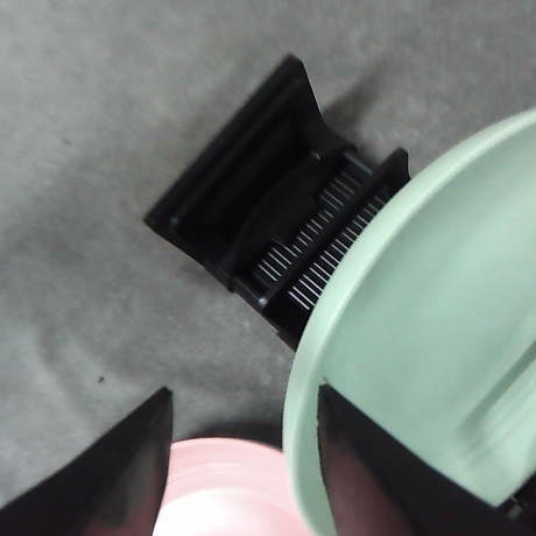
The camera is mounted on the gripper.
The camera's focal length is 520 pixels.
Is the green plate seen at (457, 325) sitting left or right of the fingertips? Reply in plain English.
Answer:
Right, no doubt.
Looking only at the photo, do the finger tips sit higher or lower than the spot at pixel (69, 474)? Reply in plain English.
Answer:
In the photo, the finger tips appear higher than the spot at pixel (69, 474).
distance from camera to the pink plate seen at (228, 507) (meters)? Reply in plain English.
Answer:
Close to 0.306 metres.
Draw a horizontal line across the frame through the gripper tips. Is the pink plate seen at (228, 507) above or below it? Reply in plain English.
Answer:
In the frame, the pink plate seen at (228, 507) is below the gripper tips.
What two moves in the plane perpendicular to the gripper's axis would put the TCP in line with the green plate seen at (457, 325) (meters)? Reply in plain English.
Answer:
Aligning the claw with the green plate seen at (457, 325) in the gripper's frame takes 0.089 metres to the right and 0.026 metres down.
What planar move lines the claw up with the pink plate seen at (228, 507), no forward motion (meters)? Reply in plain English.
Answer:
Approximately 0.008 metres to the left and 0.163 metres down.
